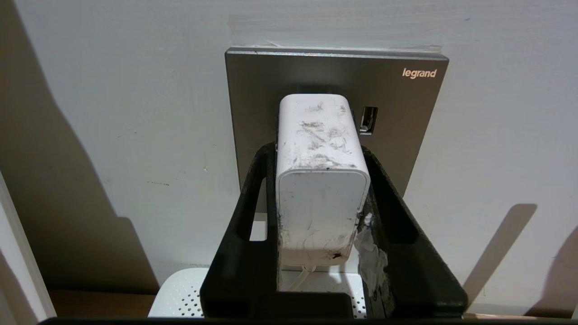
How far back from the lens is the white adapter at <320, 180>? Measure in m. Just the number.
0.093
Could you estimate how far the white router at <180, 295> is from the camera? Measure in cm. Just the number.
21.1
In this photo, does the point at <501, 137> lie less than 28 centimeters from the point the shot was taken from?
Yes
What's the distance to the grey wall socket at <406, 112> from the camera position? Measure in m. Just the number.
0.130
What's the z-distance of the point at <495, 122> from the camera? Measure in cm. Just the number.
13.7
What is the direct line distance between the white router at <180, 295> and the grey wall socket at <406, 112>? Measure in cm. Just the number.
19.4
